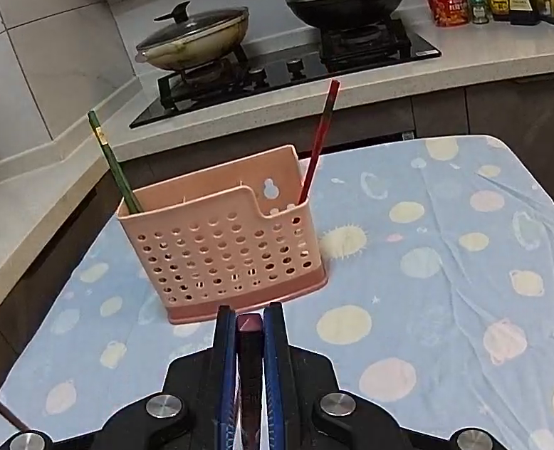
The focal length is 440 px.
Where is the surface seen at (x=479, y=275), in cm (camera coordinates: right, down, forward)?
(21.1, 5.4, 42.4)

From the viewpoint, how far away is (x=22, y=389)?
1.442 ft

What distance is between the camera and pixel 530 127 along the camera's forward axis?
33.66 inches

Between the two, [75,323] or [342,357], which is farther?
[75,323]

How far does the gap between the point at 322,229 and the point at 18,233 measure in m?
0.524

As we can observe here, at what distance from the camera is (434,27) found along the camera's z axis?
3.812 ft

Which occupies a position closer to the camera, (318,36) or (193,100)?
(193,100)

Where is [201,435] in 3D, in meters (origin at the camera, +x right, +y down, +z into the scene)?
(-0.013, 0.039, 0.074)

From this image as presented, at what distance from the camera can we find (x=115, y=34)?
1.336 meters

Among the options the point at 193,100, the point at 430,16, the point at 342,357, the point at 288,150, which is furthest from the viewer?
the point at 430,16

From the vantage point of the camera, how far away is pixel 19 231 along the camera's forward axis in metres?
0.687

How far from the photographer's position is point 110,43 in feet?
4.249

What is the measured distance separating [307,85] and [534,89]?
0.507 meters

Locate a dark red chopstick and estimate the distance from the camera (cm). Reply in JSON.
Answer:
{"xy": [248, 416], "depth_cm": 12.4}

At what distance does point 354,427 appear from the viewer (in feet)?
0.230

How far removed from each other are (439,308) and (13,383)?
0.497 meters

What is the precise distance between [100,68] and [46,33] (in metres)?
0.269

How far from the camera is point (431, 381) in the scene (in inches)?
13.45
